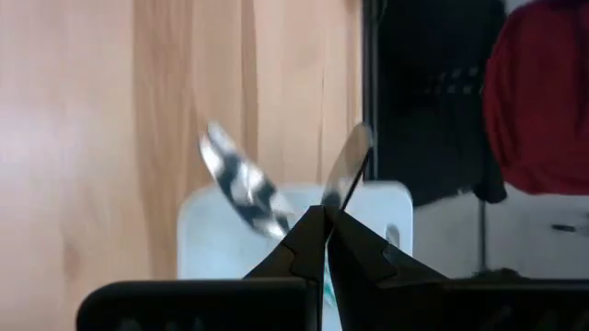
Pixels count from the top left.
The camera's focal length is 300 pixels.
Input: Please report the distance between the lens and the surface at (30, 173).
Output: 214 millimeters
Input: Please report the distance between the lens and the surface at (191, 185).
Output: 265 millimeters
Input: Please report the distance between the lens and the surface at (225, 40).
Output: 281 millimeters
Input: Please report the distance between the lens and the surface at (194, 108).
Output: 267 millimeters
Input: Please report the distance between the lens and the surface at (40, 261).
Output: 216 millimeters
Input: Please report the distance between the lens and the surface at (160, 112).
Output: 254 millimeters
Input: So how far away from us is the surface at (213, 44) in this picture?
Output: 275 millimeters
